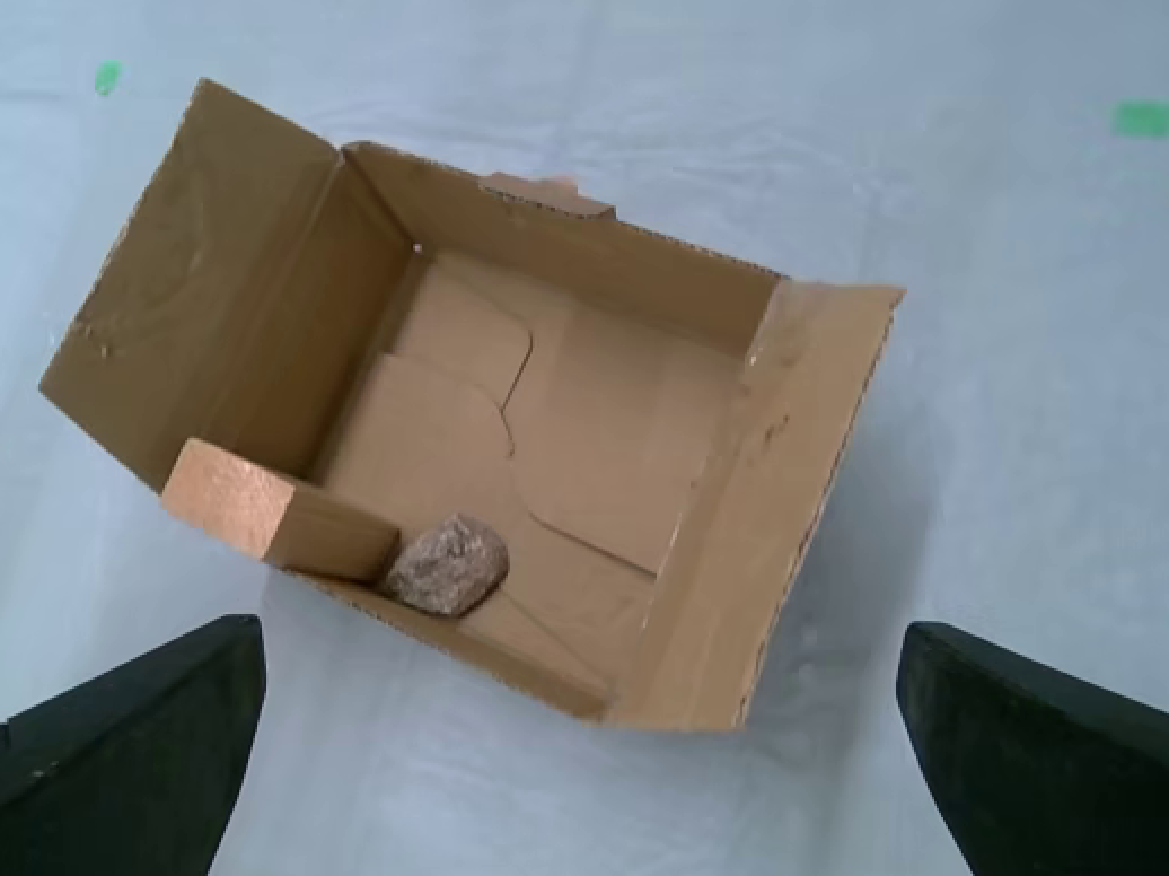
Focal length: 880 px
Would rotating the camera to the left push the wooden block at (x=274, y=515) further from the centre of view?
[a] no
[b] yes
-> a
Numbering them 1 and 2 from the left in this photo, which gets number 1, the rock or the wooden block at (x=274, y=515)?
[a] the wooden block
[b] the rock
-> a
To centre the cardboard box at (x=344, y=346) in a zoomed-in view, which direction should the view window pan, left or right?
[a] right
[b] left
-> b
